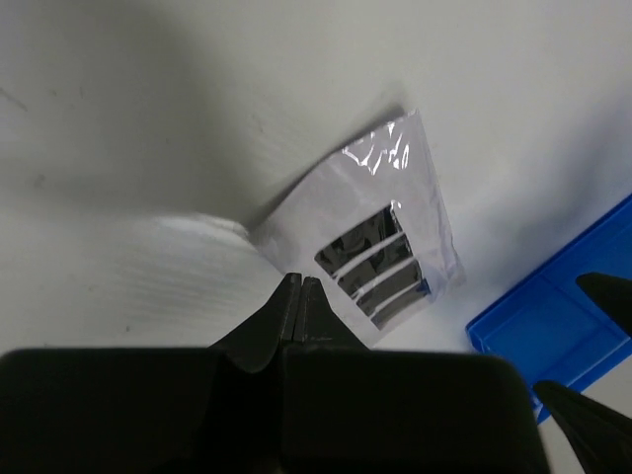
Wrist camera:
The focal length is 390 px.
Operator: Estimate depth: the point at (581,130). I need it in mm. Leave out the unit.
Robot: 232
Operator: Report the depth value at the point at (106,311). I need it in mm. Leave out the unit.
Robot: 142
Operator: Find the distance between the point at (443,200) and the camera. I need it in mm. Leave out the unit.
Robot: 207
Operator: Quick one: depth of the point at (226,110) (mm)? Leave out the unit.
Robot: 116
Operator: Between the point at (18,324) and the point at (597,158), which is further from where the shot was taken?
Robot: point at (597,158)
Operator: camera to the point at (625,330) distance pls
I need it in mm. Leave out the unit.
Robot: 240
